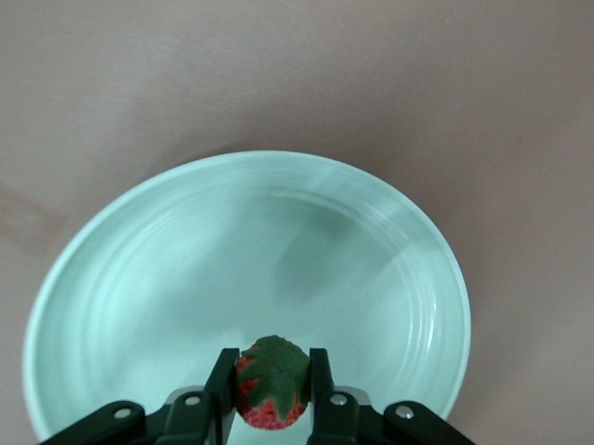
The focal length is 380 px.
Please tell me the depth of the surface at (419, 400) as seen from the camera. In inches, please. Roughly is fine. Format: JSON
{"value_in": 8}
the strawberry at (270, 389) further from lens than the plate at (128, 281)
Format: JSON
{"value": false}
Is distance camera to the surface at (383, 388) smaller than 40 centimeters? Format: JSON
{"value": true}
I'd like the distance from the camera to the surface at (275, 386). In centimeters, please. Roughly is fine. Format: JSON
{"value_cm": 13}
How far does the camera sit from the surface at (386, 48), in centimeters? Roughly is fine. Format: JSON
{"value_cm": 17}
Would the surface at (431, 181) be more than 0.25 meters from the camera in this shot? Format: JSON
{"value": false}
